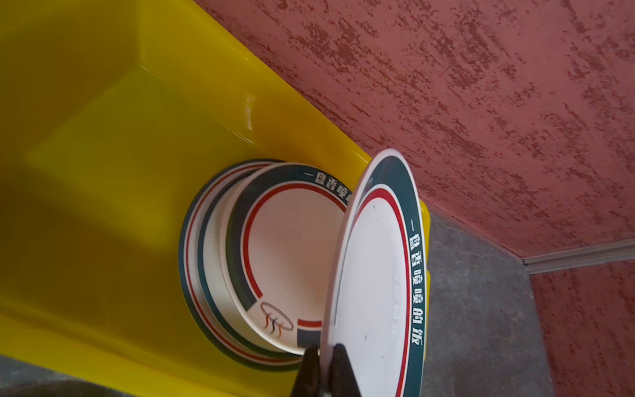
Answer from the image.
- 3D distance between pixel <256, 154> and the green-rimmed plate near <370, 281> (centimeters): 21.3
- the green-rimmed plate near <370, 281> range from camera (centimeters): 16.7
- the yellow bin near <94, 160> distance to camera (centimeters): 23.4
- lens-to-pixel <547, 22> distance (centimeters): 25.2
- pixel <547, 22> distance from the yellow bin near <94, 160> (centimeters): 43.1
